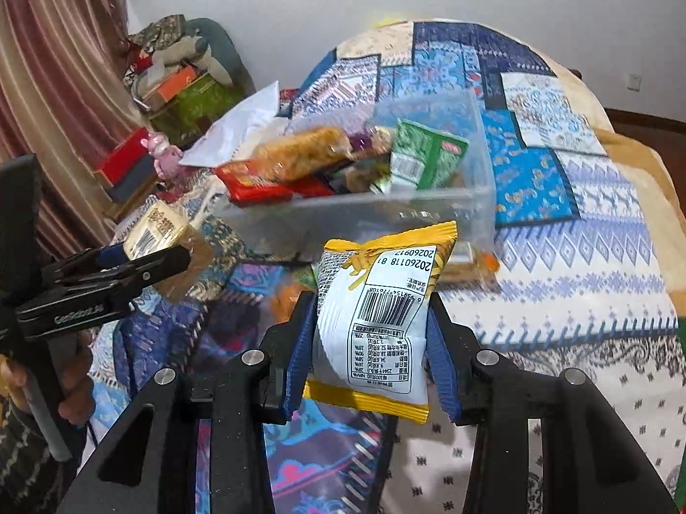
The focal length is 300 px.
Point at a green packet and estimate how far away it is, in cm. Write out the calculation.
Position in the image: (425, 156)
Edge pixels: (391, 152), (456, 167)
Size in the image = sqrt((456 - 391)**2 + (167 - 152)**2) = 67 px
Actual size ~ 5.0 cm
Distance from the camera = focal length * actual size / size in the image = 300 * 5.0 / 67 = 22.4 cm
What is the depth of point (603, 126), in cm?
36.5
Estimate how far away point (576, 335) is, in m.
0.16
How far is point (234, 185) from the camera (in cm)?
23.3
